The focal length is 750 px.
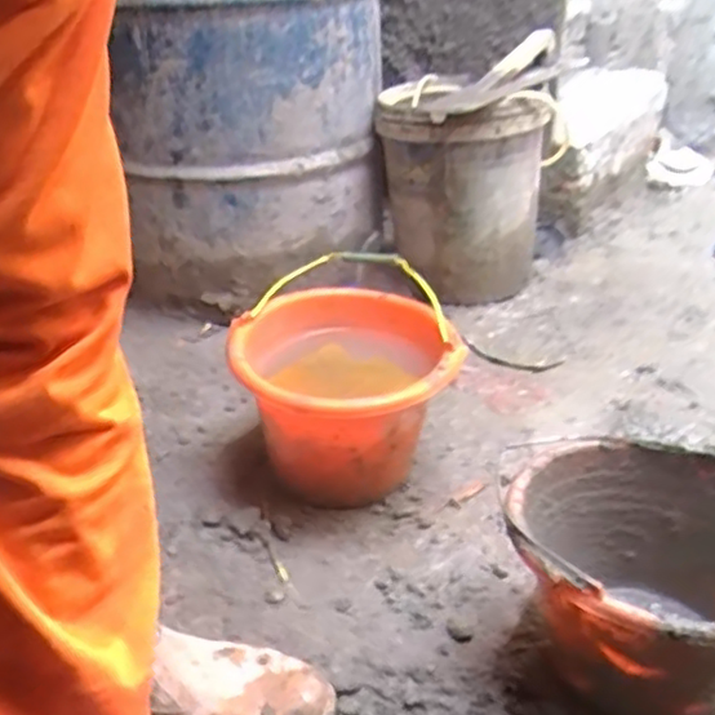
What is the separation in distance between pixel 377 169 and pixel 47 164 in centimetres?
127.1

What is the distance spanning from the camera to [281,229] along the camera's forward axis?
1.327 m

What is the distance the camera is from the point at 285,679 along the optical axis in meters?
0.620

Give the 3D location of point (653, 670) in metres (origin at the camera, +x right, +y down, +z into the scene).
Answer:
(0.222, 0.235, 0.567)

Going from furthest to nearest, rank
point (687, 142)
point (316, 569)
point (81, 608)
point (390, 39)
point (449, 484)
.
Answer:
point (687, 142) → point (390, 39) → point (449, 484) → point (316, 569) → point (81, 608)

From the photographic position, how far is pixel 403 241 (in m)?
1.455

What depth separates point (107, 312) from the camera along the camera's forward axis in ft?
0.957

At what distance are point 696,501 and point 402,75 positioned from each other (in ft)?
3.801

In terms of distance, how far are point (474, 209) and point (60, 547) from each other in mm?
1132

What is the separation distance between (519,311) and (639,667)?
896 millimetres

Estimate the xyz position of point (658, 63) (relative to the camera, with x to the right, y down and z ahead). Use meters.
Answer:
(0.769, -0.750, 1.938)

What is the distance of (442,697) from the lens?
2.245ft

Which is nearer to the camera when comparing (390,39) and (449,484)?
(449,484)

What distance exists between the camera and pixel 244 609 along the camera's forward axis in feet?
2.551

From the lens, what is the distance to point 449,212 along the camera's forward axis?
128.9 cm

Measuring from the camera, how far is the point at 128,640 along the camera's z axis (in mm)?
296

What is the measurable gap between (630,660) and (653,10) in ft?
5.336

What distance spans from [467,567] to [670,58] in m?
1.548

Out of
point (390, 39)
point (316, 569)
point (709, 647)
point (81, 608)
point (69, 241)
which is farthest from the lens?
point (390, 39)

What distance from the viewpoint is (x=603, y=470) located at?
73.4 cm

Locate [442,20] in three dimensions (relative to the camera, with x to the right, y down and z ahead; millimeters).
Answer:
(171, -685, 1524)

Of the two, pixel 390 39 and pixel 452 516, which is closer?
pixel 452 516

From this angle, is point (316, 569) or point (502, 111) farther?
point (502, 111)
